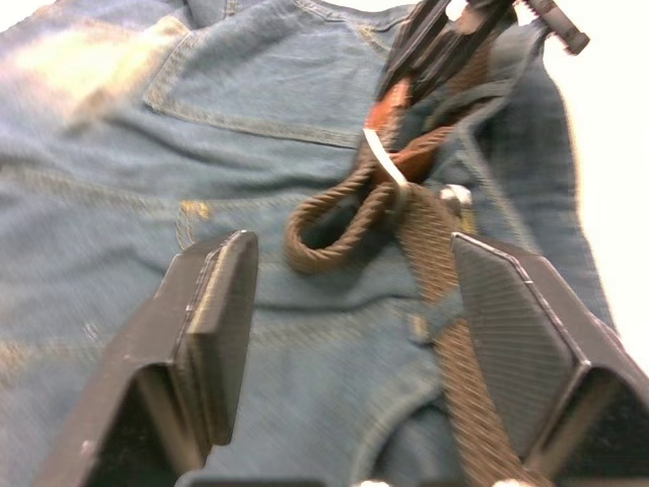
- estimated depth of the spot at (424, 200): 0.187 metres
- nearest pick (the spot at (568, 215), the spot at (391, 428)): the spot at (391, 428)
- estimated depth of the spot at (511, 72): 0.227 metres
